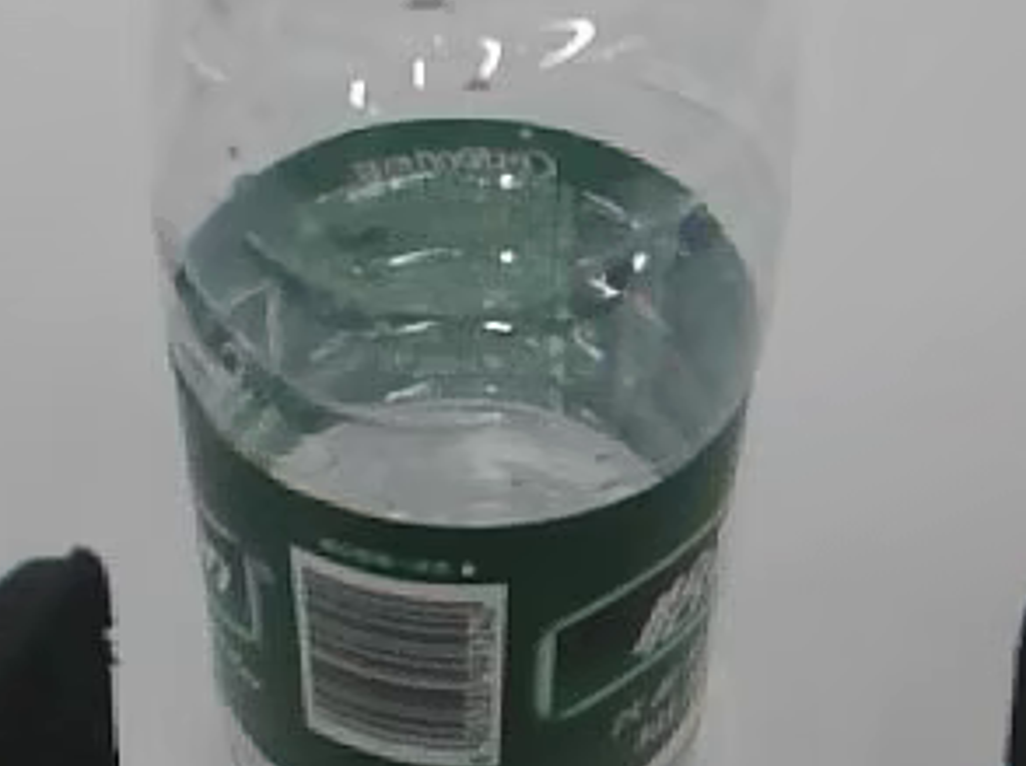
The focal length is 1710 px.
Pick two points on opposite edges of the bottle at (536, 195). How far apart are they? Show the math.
Real size ≈ 11.0 cm
Endpoints: (155, 195), (782, 195)
Size in the image = 782 - 155 = 627 px
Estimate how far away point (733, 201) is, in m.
0.303
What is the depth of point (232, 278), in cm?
14.9
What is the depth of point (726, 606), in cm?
23.8
